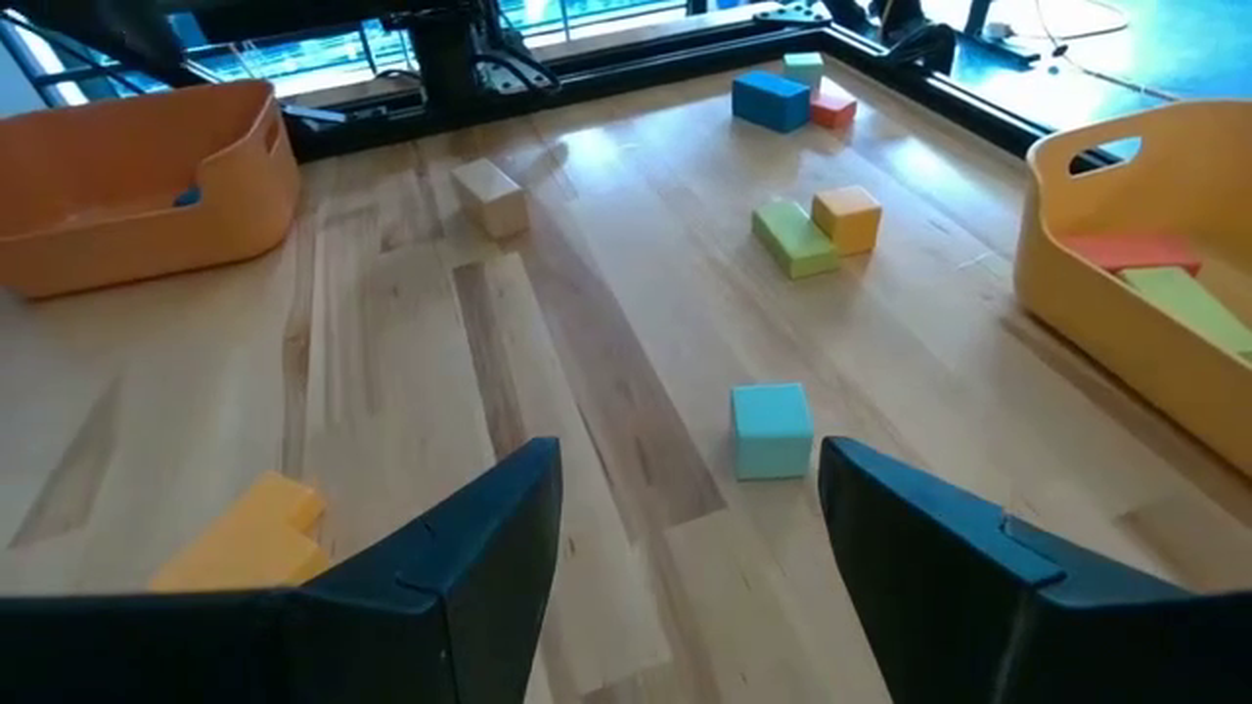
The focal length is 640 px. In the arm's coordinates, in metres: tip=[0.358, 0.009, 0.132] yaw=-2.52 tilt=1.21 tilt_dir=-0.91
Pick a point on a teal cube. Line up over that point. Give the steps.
Teal cube: pixel (771, 417)
Going straight down, the gripper lands: below the picture
Error right in the picture ≈ 0.033 m
Error up in the picture ≈ 0.108 m
Picture right, in the arm's axes = (cos(yaw), sin(yaw)) = (cos(-2.52), sin(-2.52)) = (-0.813, -0.582)
Picture up, in the arm's axes = (-sin(yaw), cos(yaw)) = (0.582, -0.813)
Move = error right × picture right + error up × picture up = 0.033 × (-0.813, -0.582) + 0.108 × (0.582, -0.813) = (0.036, -0.107) m
New position = tip + move = (0.358, 0.009) + (0.036, -0.107) = (0.394, -0.098) m
Distance to move = √(0.036² + (-0.107)²) = 0.113 m
Already lined up (within 0.02 m)? 0.113 ≥ 0.02, so no
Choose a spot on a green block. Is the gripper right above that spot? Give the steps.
Green block: pixel (797, 243)
Going straight down, the gripper lands: below the picture
Error right in the picture ≈ 0.071 m
Error up in the picture ≈ 0.253 m
Picture right, in the arm's axes = (cos(yaw), sin(yaw)) = (cos(-2.52), sin(-2.52)) = (-0.813, -0.582)
Picture up, in the arm's axes = (-sin(yaw), cos(yaw)) = (0.582, -0.813)
Move = error right × picture right + error up × picture up = 0.071 × (-0.813, -0.582) + 0.253 × (0.582, -0.813) = (0.090, -0.247) m
New position = tip + move = (0.358, 0.009) + (0.090, -0.247) = (0.448, -0.238) m
Distance to move = √(0.090² + (-0.247)²) = 0.263 m
Lined up (within 0.02 m)? 0.263 ≥ 0.02, so no
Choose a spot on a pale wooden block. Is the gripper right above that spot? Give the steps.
Pale wooden block: pixel (490, 192)
Going straight down, the gripper lands: below the picture
Error right in the picture ≈ -0.119 m
Error up in the picture ≈ 0.314 m
Picture right, in the arm's axes = (cos(yaw), sin(yaw)) = (cos(-2.52), sin(-2.52)) = (-0.813, -0.582)
Picture up, in the arm's axes = (-sin(yaw), cos(yaw)) = (0.582, -0.813)
Move = error right × picture right + error up × picture up = -0.119 × (-0.813, -0.582) + 0.314 × (0.582, -0.813) = (0.279, -0.186) m
New position = tip + move = (0.358, 0.009) + (0.279, -0.186) = (0.637, -0.177) m
Distance to move = √(0.279² + (-0.186)²) = 0.335 m
Lined up (within 0.02 m)? 0.335 ≥ 0.02, so no
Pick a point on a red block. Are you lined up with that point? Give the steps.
Red block: pixel (1119, 253)
Going straight down, the gripper lands: below the picture
Error right in the picture ≈ 0.224 m
Error up in the picture ≈ 0.204 m
Picture right, in the arm's axes = (cos(yaw), sin(yaw)) = (cos(-2.52), sin(-2.52)) = (-0.813, -0.582)
Picture up, in the arm's axes = (-sin(yaw), cos(yaw)) = (0.582, -0.813)
Move = error right × picture right + error up × picture up = 0.224 × (-0.813, -0.582) + 0.204 × (0.582, -0.813) = (-0.063, -0.296) m
New position = tip + move = (0.358, 0.009) + (-0.063, -0.296) = (0.295, -0.287) m
Distance to move = √((-0.063)² + (-0.296)²) = 0.303 m
Lined up (within 0.02 m)? 0.303 ≥ 0.02, so no
